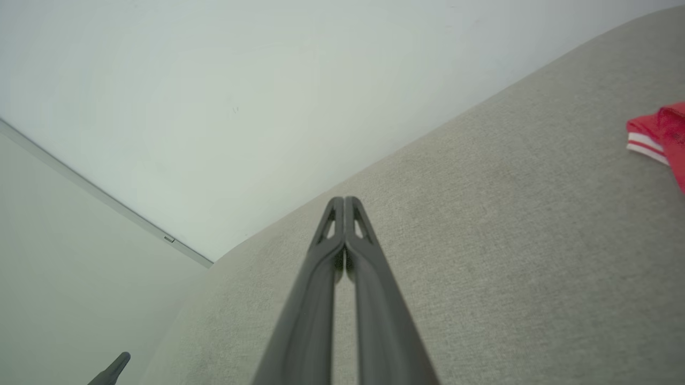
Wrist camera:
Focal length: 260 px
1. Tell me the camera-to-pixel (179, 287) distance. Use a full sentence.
From the viewpoint of this photo, pixel (179, 287) is 1044 mm away.
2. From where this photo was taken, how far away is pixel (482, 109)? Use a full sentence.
In camera coordinates, pixel (482, 109) has a depth of 394 mm.
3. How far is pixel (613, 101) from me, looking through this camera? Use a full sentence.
Pixel (613, 101) has a depth from the camera of 242 mm.
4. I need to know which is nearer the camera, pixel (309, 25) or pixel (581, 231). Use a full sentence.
In the comparison between pixel (309, 25) and pixel (581, 231), the closer to the camera is pixel (581, 231).
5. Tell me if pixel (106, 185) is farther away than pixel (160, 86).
yep
